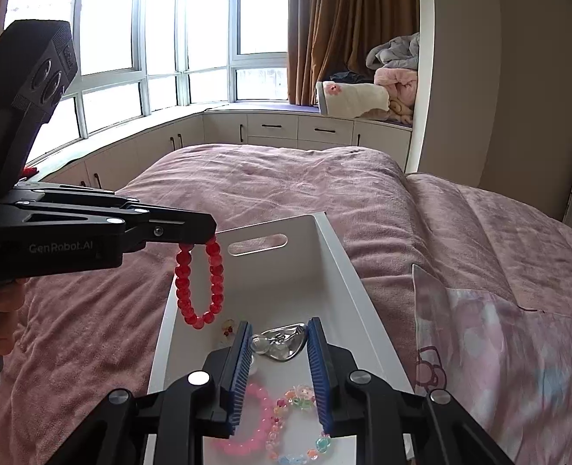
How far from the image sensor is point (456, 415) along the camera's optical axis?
1.99 inches

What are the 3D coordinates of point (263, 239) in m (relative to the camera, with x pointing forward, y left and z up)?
(0.470, 0.040, -0.011)

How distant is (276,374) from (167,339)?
4.98 inches

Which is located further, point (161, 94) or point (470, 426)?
point (161, 94)

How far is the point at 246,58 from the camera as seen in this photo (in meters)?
2.016

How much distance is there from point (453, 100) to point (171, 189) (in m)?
1.315

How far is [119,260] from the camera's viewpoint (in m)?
0.088

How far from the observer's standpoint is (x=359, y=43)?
1.603m

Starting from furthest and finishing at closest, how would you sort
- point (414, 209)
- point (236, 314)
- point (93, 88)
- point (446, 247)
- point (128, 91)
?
point (128, 91)
point (93, 88)
point (414, 209)
point (446, 247)
point (236, 314)

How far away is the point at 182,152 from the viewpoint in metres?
0.871

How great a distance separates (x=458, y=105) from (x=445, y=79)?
14.4 centimetres

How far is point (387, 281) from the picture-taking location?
12.97 inches

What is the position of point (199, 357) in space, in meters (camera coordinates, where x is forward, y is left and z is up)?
(0.244, 0.090, -0.128)

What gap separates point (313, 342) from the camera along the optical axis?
103 mm

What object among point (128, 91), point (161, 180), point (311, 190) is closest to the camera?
point (311, 190)

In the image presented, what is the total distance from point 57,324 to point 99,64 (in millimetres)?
2032

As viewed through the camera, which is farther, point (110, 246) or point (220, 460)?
point (220, 460)

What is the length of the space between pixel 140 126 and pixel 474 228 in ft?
5.540

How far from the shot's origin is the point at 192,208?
56.4 centimetres

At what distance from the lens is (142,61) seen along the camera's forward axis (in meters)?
1.667

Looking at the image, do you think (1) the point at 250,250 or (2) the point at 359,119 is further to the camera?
(2) the point at 359,119

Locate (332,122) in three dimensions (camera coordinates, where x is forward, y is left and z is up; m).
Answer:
(1.597, -0.296, 0.709)

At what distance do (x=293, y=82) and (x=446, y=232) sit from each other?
6.327 ft
